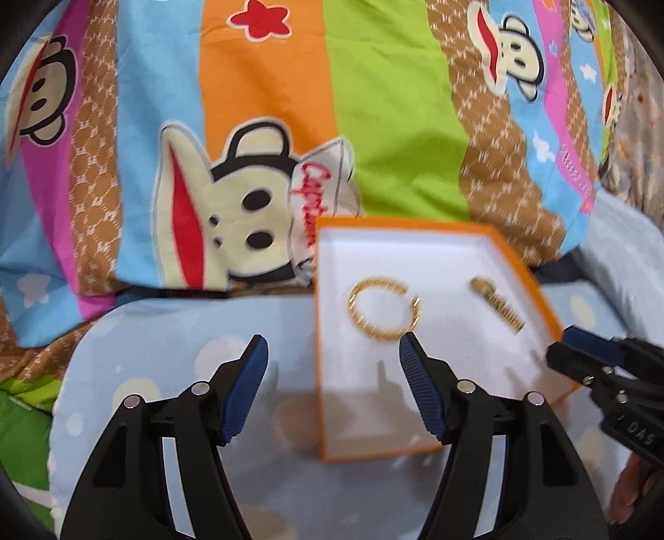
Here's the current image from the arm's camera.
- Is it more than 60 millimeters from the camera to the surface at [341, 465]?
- Yes.
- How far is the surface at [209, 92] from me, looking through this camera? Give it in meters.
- Estimated at 0.167 meters.
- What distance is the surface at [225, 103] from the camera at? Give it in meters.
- Approximately 0.177 meters.
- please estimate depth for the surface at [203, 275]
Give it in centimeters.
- Somewhere near 22.3 centimeters.
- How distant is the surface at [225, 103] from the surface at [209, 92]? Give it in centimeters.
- It's about 2.0 centimeters.
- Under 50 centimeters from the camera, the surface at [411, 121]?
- Yes.
